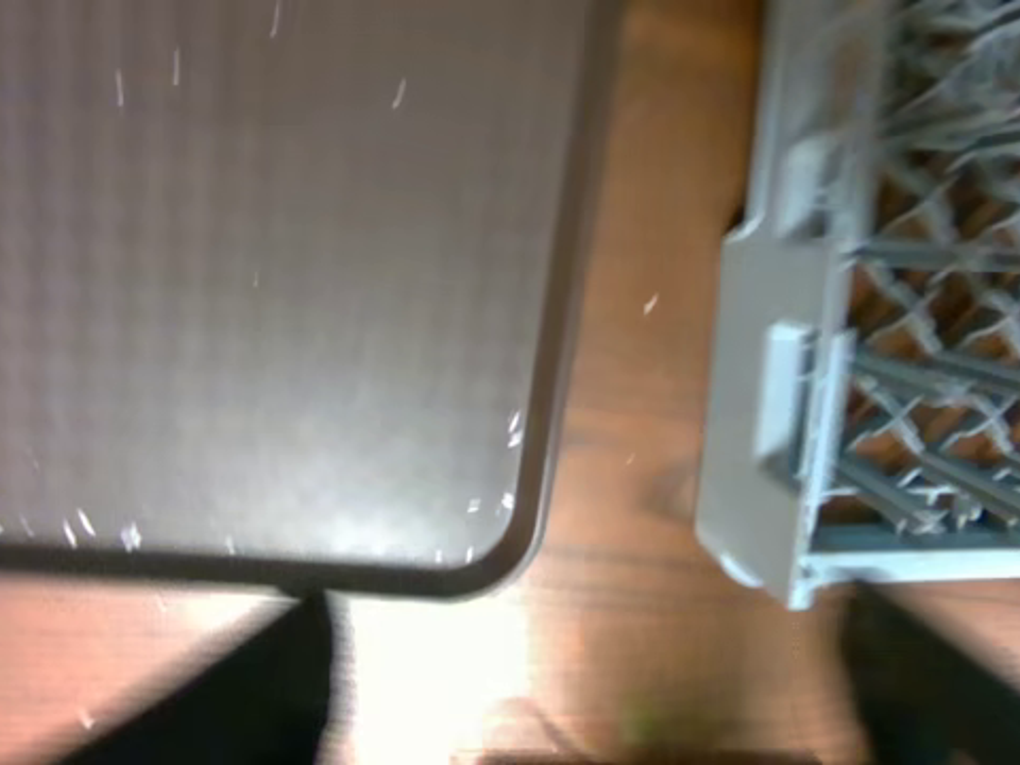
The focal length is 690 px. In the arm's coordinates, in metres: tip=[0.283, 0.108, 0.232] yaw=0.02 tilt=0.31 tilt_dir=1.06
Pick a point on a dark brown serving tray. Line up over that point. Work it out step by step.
Dark brown serving tray: pixel (247, 192)
Where the gripper would land: (500, 371)
Gap right in the picture ≈ -0.108 m
Gap up in the picture ≈ 0.081 m
Picture right, in the arm's axes = (cos(yaw), sin(yaw)) = (cos(0.02), sin(0.02)) = (1.000, 0.020)
Picture up, in the arm's axes = (-sin(yaw), cos(yaw)) = (-0.020, 1.000)
Move = gap right × picture right + gap up × picture up = -0.108 × (1.000, 0.020) + 0.081 × (-0.020, 1.000) = (-0.110, 0.079) m
Goal = tip + move = (0.283, 0.108) + (-0.110, 0.079) = (0.173, 0.187) m
Length of the move = √((-0.110)² + 0.079²) = 0.135 m
Lined up before moving (within 0.02 m)? 0.135 ≥ 0.02, so no
